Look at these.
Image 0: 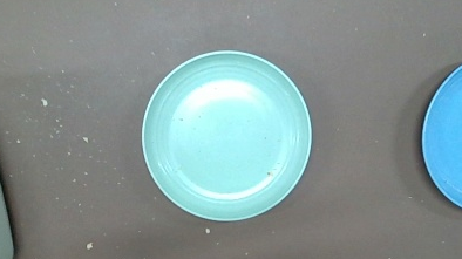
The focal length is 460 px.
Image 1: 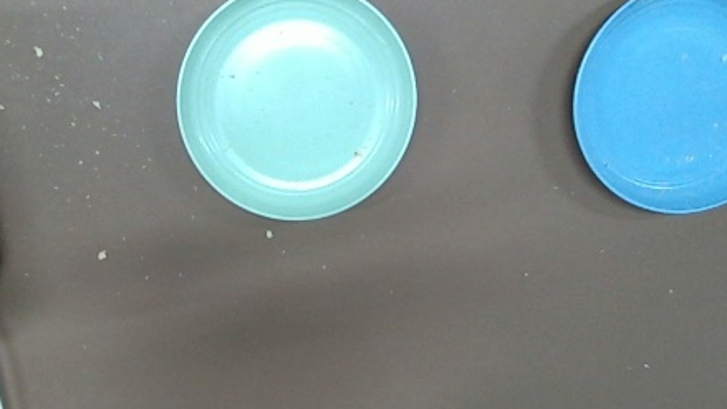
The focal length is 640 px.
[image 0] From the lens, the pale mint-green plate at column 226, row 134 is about 55 centimeters away.
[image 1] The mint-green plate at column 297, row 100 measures 20 centimeters across.
